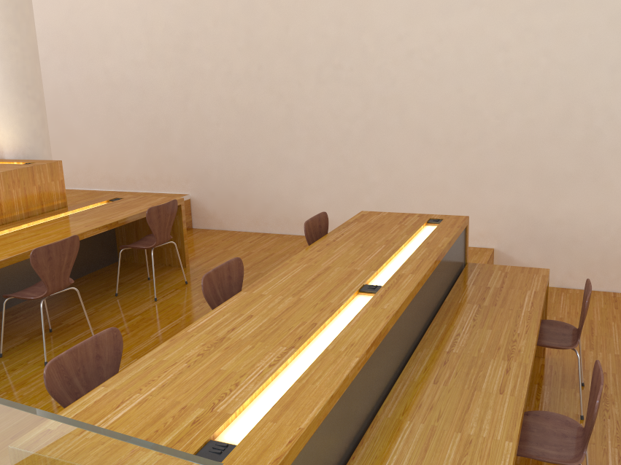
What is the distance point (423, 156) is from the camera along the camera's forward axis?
584cm

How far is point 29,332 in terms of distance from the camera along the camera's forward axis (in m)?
4.24

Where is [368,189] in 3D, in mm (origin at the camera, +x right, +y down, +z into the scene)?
(544, -410, 6114)

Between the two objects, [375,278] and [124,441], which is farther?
[375,278]

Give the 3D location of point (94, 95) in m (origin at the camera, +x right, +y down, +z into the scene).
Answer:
(-2.38, -1.51, 7.08)

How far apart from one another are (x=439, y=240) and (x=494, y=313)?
1.77 ft

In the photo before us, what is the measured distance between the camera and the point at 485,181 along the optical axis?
18.6 feet

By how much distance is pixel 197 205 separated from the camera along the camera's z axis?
6.90 meters

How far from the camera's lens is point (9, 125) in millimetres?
5355

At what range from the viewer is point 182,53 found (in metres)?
6.53

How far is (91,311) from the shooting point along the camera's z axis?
4.58m

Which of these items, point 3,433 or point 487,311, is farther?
point 487,311

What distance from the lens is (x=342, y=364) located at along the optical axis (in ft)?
7.38

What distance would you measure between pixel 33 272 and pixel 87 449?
3.67m

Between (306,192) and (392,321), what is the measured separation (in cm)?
378

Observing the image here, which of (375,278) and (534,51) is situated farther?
(534,51)

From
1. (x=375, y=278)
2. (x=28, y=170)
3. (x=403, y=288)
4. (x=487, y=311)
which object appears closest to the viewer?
(x=403, y=288)

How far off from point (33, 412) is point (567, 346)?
2.89 m

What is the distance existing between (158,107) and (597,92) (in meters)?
4.21

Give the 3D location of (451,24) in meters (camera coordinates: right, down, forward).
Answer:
(1.19, -1.76, 5.48)

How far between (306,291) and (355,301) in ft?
0.79

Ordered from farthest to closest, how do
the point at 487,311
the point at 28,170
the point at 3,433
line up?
the point at 28,170
the point at 487,311
the point at 3,433

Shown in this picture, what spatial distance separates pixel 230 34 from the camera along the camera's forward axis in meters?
6.28
